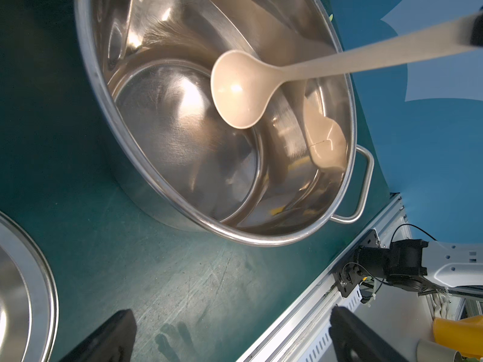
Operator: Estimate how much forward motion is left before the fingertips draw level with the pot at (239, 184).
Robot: around 245 mm
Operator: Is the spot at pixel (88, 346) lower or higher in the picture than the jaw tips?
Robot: lower
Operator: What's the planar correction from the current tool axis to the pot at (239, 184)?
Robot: 11 mm right and 55 mm down
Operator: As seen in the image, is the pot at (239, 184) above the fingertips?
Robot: yes
